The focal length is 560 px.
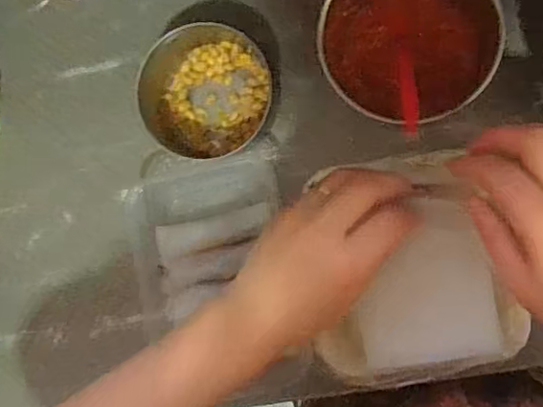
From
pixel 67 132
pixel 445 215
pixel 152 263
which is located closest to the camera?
pixel 445 215

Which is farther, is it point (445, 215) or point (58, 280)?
point (58, 280)

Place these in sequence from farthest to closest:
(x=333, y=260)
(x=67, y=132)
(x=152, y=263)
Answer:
(x=67, y=132)
(x=152, y=263)
(x=333, y=260)

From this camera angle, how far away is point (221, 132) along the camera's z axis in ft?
1.495

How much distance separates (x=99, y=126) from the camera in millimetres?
487

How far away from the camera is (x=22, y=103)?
489mm

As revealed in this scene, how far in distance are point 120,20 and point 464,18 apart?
0.278m

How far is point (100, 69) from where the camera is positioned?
48.1cm

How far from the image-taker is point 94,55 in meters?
0.479

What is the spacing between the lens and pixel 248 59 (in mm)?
446

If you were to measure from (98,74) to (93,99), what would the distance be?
0.068 ft

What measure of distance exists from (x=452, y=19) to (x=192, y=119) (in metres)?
0.215

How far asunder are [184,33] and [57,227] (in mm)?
191

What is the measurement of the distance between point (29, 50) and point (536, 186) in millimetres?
407

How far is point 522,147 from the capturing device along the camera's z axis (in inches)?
11.67

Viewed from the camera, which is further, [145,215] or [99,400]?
[145,215]

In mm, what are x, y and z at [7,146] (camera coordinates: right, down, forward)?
(-215, -48, 494)

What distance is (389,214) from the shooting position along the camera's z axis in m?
0.328

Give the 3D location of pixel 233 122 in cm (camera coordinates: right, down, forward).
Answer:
(-2.9, -6.5, 44.9)

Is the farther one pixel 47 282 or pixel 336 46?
pixel 47 282

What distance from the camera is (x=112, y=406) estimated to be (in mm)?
330

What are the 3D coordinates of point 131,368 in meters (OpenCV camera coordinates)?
(-0.078, 0.093, 0.342)

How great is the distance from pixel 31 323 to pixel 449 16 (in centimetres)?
40.8
